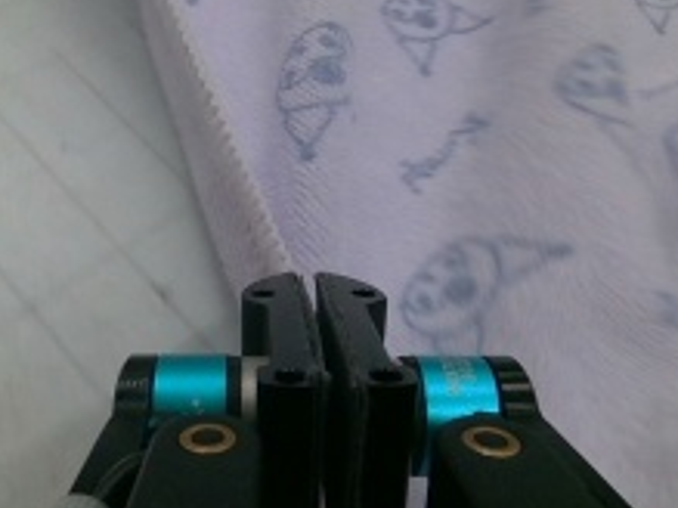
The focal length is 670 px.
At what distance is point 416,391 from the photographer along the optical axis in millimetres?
76

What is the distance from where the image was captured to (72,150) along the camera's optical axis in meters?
0.13

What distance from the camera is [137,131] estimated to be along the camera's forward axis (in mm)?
137

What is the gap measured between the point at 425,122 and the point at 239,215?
6.2 centimetres

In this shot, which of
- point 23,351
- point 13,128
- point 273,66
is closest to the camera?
point 23,351

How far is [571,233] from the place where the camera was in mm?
140

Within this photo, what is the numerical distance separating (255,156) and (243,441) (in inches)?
2.89

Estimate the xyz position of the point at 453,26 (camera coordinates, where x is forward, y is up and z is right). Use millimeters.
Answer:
(181, 58, 28)

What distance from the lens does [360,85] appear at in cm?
15.8

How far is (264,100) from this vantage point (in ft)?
0.47

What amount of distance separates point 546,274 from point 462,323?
0.02 meters

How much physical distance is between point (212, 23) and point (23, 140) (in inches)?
2.01

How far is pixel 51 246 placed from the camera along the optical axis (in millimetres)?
117

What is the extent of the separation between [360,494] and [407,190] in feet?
0.25

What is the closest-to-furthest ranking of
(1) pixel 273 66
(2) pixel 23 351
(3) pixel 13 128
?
1. (2) pixel 23 351
2. (3) pixel 13 128
3. (1) pixel 273 66

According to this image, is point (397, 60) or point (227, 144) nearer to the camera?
point (227, 144)

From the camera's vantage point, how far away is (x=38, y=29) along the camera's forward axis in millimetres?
145

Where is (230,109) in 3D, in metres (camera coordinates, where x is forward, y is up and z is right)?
(0.136, 0.029, -0.022)

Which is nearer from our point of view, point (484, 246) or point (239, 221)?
point (239, 221)

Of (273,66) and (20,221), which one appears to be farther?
(273,66)

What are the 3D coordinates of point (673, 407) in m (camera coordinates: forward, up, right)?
(0.116, -0.025, 0.054)

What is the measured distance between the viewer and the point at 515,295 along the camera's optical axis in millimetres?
126
